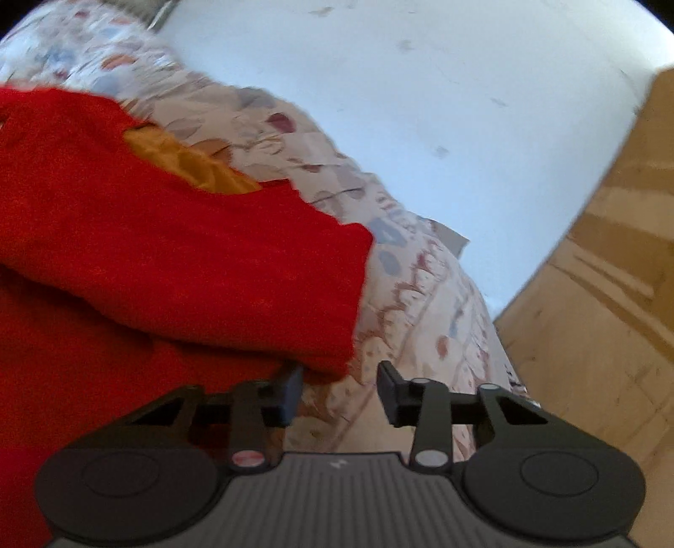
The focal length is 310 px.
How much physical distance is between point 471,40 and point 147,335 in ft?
4.552

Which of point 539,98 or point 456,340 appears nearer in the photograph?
point 456,340

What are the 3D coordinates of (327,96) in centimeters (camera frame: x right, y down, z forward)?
(-5.0, -76.8, 104.8)

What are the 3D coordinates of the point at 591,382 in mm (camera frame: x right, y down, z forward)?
(586, 207, 532)

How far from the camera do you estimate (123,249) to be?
0.112 metres

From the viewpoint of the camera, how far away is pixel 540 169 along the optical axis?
964 millimetres

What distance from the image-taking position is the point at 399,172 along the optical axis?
1.096m

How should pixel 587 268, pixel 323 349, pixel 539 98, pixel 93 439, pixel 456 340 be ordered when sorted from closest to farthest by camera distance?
pixel 93 439
pixel 323 349
pixel 456 340
pixel 587 268
pixel 539 98

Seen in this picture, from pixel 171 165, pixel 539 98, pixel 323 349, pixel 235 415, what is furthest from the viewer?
pixel 539 98

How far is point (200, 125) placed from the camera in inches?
11.23

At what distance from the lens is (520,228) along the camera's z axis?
105.6 cm

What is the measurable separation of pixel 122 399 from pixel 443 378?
0.214m

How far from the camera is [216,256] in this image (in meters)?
0.145

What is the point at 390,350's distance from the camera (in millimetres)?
225

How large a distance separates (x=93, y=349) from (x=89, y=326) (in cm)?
1.1

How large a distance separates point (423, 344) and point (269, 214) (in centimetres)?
15.8

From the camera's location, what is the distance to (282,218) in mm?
212

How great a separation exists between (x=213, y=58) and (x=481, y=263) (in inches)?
59.04

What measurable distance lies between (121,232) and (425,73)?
1.231 meters

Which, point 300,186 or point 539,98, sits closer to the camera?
point 300,186

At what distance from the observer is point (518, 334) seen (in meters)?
0.954

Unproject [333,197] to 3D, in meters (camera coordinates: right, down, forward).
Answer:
(-0.008, -0.110, 0.347)
